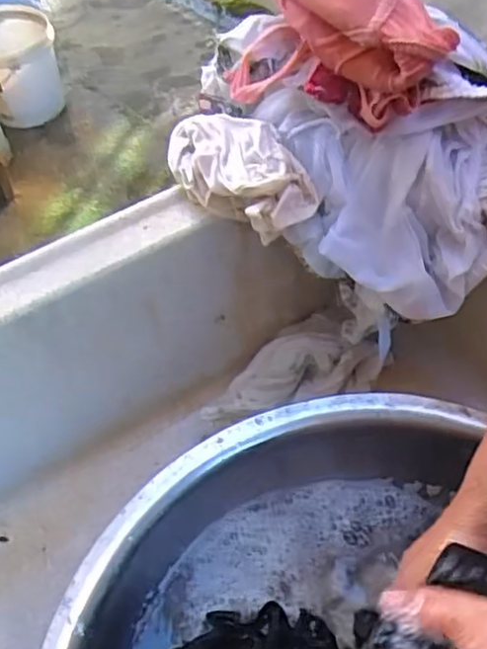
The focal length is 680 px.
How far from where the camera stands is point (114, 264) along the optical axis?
0.451 meters

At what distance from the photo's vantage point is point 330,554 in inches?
19.56

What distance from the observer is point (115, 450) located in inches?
22.39

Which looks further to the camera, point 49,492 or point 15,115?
point 15,115

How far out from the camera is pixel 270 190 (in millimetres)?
427

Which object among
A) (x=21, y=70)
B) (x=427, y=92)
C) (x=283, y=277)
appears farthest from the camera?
(x=21, y=70)

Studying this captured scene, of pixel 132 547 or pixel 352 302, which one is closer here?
pixel 132 547

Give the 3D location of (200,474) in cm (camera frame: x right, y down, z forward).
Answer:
(-3.1, 10.7, 47.8)

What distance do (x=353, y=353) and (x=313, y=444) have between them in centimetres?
10.0

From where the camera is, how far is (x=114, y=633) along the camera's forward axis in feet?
1.502

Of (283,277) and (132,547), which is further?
(283,277)

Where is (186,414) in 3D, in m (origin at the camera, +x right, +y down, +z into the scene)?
(-0.050, 0.078, 0.588)

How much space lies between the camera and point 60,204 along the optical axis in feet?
5.218

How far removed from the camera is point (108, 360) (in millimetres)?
514

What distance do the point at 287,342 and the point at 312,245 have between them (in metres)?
0.116

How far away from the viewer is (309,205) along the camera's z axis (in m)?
0.445

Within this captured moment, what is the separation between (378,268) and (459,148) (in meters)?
0.095

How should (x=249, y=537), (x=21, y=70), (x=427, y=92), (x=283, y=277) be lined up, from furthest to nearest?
(x=21, y=70) > (x=283, y=277) > (x=249, y=537) > (x=427, y=92)

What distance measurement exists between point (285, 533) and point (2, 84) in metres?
1.496

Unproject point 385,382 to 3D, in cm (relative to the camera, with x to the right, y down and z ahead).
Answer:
(12.9, 5.3, 60.7)

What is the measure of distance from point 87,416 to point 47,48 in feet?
4.777

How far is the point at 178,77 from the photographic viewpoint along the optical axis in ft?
6.930

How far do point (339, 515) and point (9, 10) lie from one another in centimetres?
165.8
